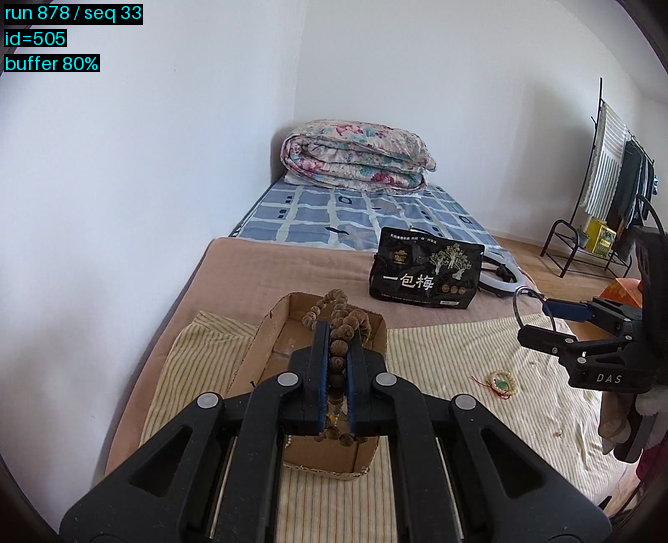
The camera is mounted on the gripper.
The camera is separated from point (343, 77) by one hundred twenty-eight centimetres.
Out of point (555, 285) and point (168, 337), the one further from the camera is point (555, 285).
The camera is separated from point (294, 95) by one hundred thirty centimetres.
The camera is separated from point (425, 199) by one hundred twenty-eight centimetres.
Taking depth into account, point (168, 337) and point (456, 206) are one hundred thirty-nine centimetres apart.
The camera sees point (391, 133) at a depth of one hundred seven centimetres.
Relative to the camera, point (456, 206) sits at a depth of one hundred twenty-seven centimetres.
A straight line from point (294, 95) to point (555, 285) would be two hundred fifteen centimetres long.
